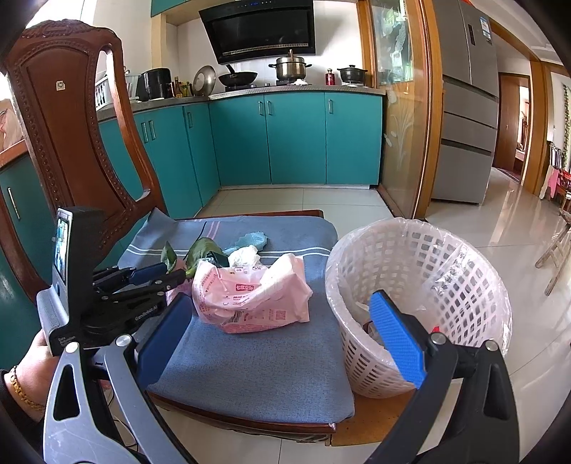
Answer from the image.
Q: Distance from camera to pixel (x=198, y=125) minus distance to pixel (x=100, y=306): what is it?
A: 3.8 ft
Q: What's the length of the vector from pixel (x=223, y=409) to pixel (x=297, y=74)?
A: 6.1 ft
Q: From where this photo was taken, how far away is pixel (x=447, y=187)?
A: 4.4 ft
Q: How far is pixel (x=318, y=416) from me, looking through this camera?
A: 0.5 ft
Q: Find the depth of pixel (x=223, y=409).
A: 0.5 ft
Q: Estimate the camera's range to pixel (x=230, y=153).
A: 5.2 ft
